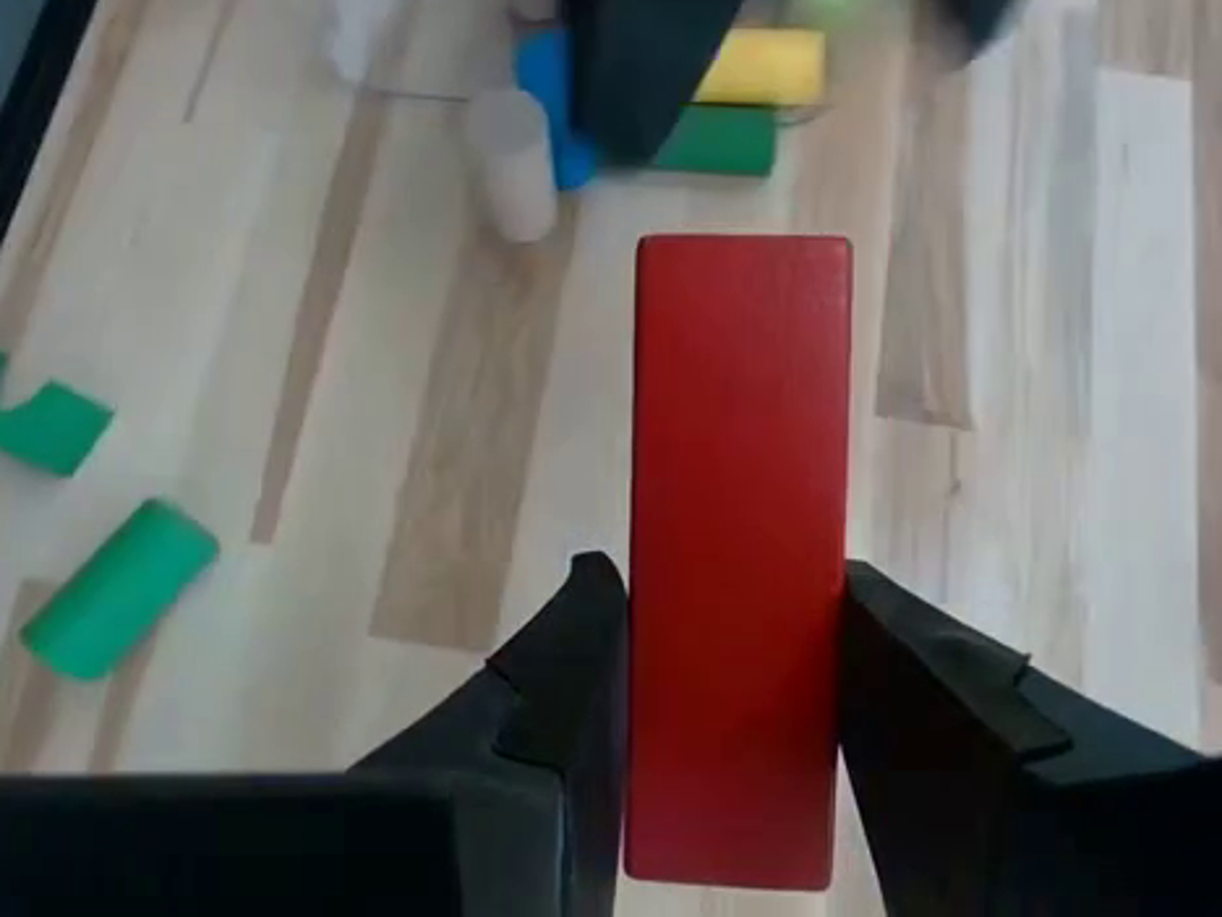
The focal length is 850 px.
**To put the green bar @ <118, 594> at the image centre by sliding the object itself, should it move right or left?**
right

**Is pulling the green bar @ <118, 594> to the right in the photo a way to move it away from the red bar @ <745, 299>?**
no

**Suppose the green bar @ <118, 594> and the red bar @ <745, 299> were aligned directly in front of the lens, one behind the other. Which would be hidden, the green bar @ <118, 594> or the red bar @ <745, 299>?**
the green bar

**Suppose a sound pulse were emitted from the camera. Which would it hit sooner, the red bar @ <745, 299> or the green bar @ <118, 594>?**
the red bar

